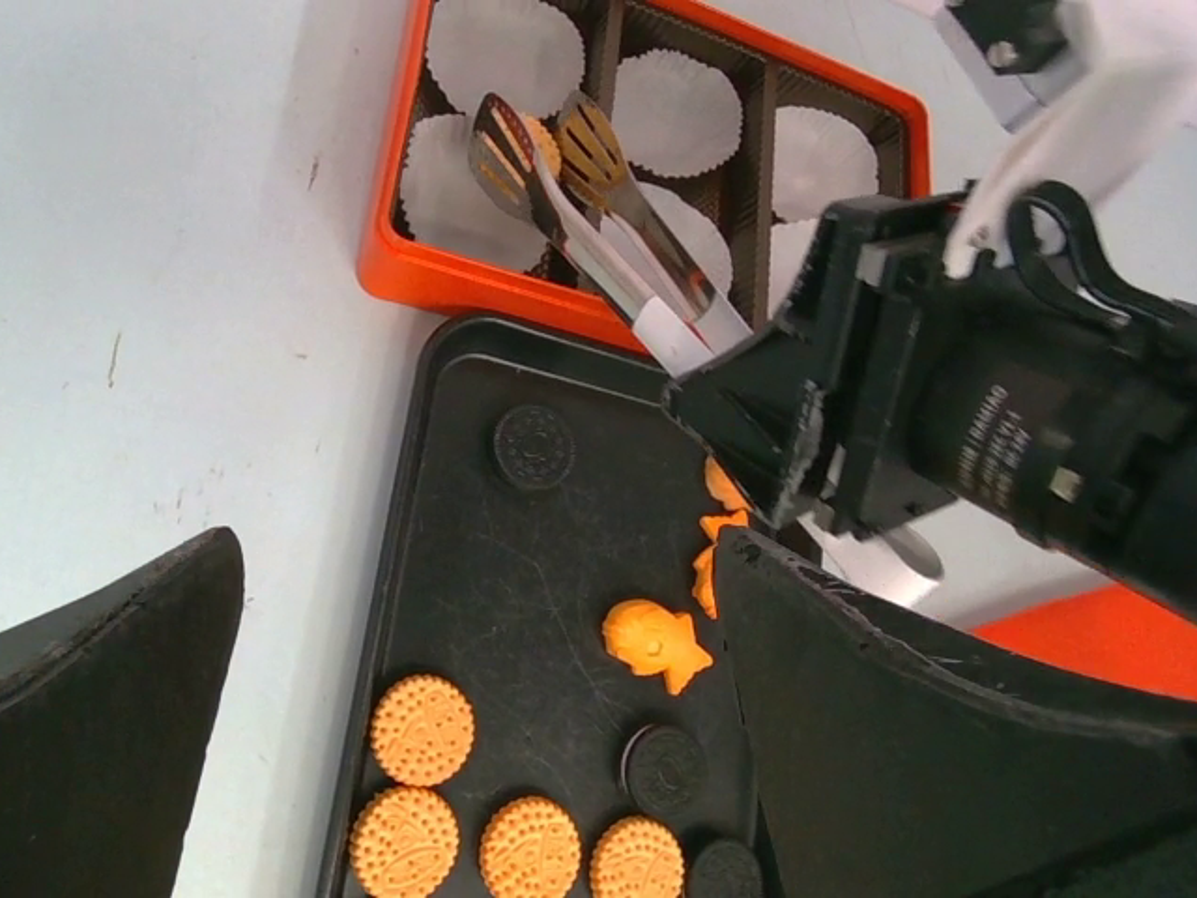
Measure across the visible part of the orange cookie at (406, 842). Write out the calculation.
True size ≈ 4.8 cm
Opposite edges: (350, 842), (459, 842)
Apparent size = 459 - 350 = 109 px
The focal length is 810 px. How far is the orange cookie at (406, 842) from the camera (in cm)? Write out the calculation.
Distance from the camera = focal length * true size / apparent size = 810 * 4.8 / 109 = 35.7 cm
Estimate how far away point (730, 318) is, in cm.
32.1
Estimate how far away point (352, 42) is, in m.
0.437
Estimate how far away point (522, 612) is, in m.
0.400
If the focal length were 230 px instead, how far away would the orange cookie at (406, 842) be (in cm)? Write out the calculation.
Distance from the camera = focal length * true size / apparent size = 230 * 4.8 / 109 = 10.1 cm
